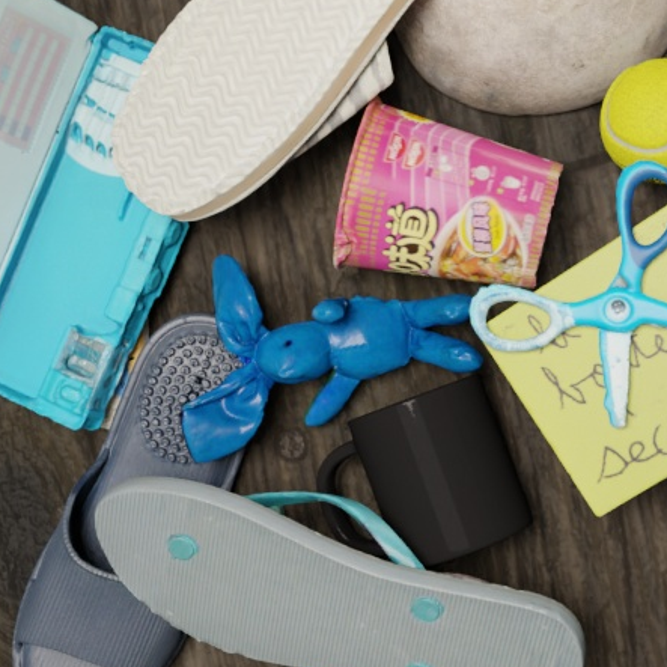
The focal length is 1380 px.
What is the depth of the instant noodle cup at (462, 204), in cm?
75.3
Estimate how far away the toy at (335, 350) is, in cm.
77.1
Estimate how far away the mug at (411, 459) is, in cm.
77.1
